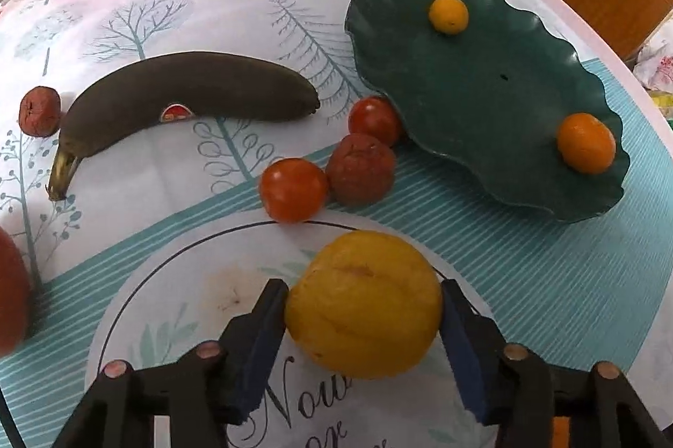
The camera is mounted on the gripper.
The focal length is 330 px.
Q1. If the arm drove the camera straight at either of the yellow citrus seen at [363, 311] or the small brown round fruit seen at [360, 168] at the same speed, which would leave less time to stop before impact?
A: the small brown round fruit
B: the yellow citrus
A1. B

Q2. If someone pokes the left side of the small brown round fruit seen at [360, 168] from the camera's perspective, does it slide farther or closer with respect to the banana seen at [145, 93]?
A: closer
B: farther
A2. B

Q3. Assuming the yellow citrus seen at [363, 311] and the small brown round fruit seen at [360, 168] were identical in real size, which would cover more pixels, the small brown round fruit seen at [360, 168] or the yellow citrus seen at [363, 311]?
A: the yellow citrus
B: the small brown round fruit
A3. A

Q4. To drag a selection box from the center of the small brown round fruit seen at [360, 168] to the center of the yellow citrus seen at [363, 311] in top-origin pixel coordinates, would the y displacement be negative or positive?
A: positive
B: negative
A4. A

Q5. If every pixel's x is replaced by the image width minus x, which side of the small brown round fruit seen at [360, 168] does the banana seen at [145, 93] land on, left or right?
A: right
B: left
A5. A

